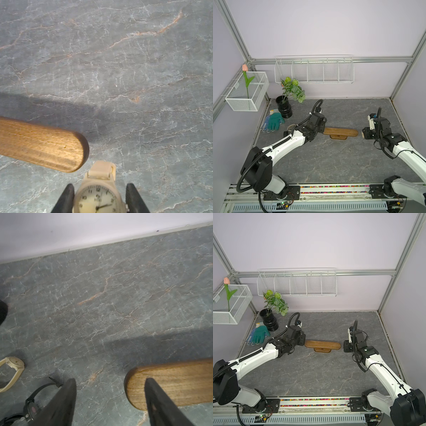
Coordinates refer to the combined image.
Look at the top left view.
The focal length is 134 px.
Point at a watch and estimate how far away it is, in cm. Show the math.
Position in the image: (99, 205)
Edges: (75, 195), (125, 204)
Size in the image = sqrt((125 - 75)^2 + (204 - 195)^2) = 51 px
Actual size: about 2.8 cm
Depth = focal length * actual size / size in the image = 134 * 2.8 / 51 = 7.4 cm
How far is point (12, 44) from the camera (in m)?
0.350
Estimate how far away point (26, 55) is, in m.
0.332
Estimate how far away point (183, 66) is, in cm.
26.2
